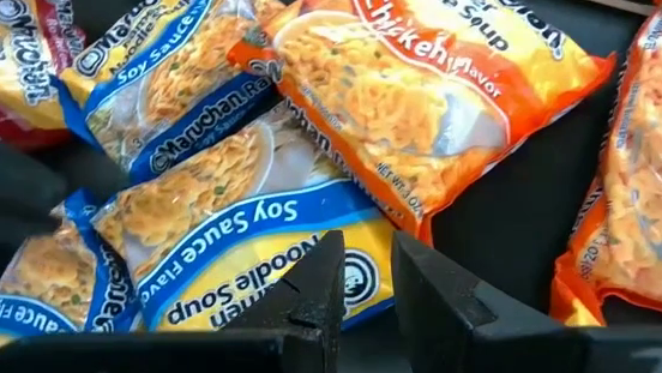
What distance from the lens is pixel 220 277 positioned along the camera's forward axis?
168 mm

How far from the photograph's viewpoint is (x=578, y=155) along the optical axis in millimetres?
172

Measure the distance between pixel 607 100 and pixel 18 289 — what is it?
11.82 inches

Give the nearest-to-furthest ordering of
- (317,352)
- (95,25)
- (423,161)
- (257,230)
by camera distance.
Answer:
(317,352)
(423,161)
(257,230)
(95,25)

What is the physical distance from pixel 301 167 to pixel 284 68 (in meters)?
0.043

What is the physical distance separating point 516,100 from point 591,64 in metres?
0.043

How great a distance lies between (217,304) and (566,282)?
0.135m

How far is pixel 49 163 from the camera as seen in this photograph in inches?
10.85

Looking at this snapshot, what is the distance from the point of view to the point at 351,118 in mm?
157

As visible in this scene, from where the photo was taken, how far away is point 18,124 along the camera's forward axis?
255 millimetres

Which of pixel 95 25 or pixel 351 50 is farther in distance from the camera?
pixel 95 25

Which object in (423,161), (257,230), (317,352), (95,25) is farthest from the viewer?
(95,25)

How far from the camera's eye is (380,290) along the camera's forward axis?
0.517 ft

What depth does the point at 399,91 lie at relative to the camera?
15.3 cm

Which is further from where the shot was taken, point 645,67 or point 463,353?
point 645,67

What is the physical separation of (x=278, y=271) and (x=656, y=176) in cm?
14.5

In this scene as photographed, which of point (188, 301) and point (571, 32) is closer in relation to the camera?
point (188, 301)

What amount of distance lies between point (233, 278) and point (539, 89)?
5.84 inches

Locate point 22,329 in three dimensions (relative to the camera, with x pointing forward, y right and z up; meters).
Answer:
(0.193, -0.151, -0.070)

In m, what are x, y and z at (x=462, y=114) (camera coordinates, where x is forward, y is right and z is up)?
(0.148, 0.050, 0.027)

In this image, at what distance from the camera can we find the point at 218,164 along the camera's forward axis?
184 mm

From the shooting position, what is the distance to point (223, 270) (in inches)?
6.64

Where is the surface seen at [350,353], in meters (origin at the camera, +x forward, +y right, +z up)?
(0.179, 0.009, -0.077)
